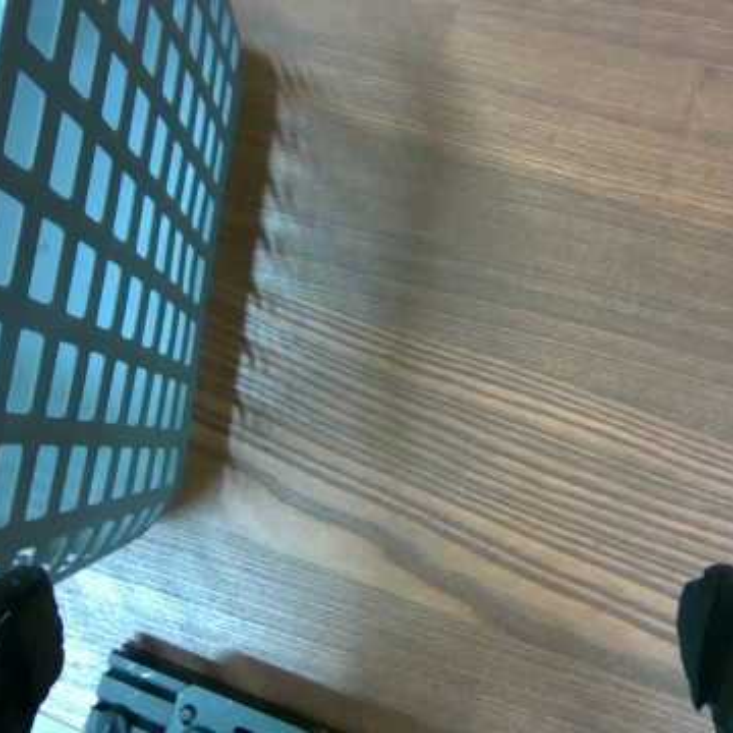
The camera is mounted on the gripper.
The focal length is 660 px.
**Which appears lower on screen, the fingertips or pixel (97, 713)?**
In the photo, pixel (97, 713) appears lower than the fingertips.

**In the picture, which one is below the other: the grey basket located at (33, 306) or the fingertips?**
In the picture, the fingertips are below the grey basket located at (33, 306).

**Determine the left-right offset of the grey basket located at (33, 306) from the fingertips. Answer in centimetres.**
Maybe 10.9cm to the left.

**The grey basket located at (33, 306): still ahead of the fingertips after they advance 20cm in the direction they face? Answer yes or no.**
No.

